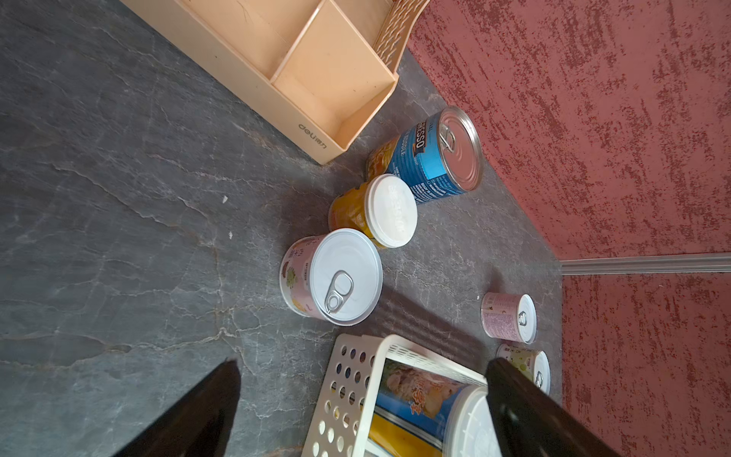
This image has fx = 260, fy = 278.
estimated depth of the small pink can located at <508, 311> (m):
0.426
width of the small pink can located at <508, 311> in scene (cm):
9.7
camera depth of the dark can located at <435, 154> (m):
0.246
